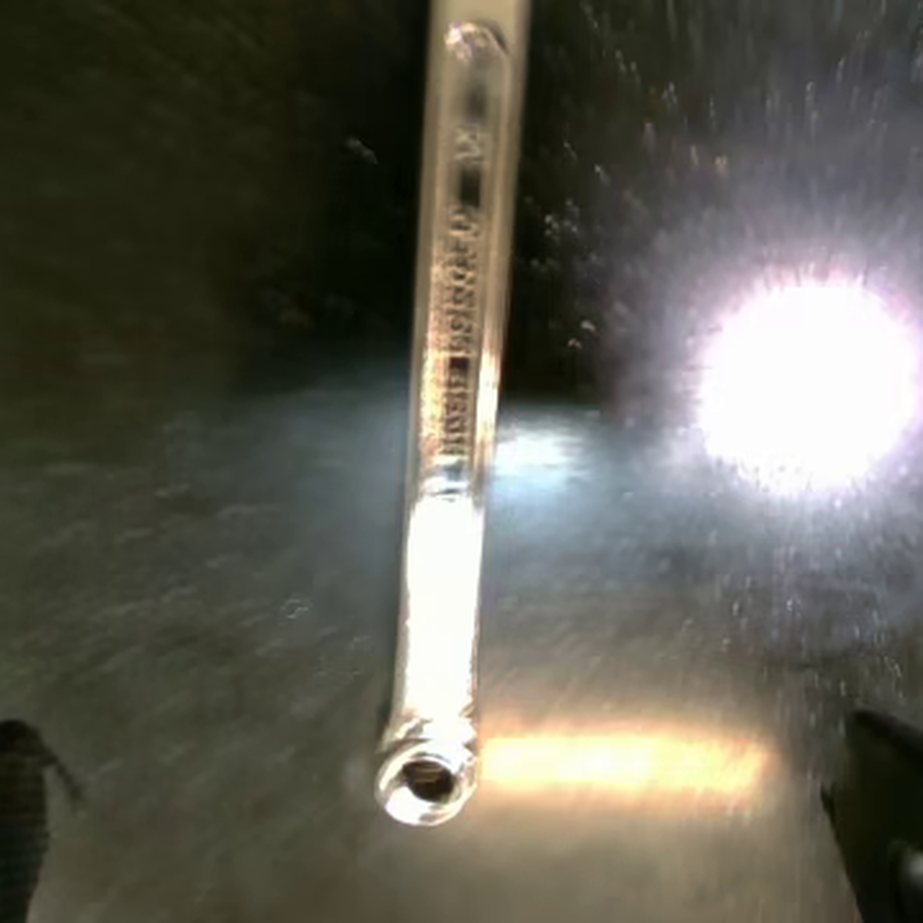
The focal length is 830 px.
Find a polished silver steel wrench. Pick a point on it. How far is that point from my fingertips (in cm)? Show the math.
Where the fingertips would meet: pixel (420, 771), depth ≈ 9.6 cm
Polished silver steel wrench: pixel (462, 324), depth ≈ 13.1 cm
Forward = object depth - fingertip depth = 13.1 - 9.6 = 3.5 cm
Right of the fingertips ≈ 0.7 cm
Down from the fingertips ≈ -5.8 cm
Distance = √(forward² + right² + down²) = √(3.5² + 0.7² + (-5.8)²) = 6.8 cm
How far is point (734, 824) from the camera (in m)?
0.171
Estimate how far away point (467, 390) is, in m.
0.136
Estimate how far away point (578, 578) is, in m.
0.150
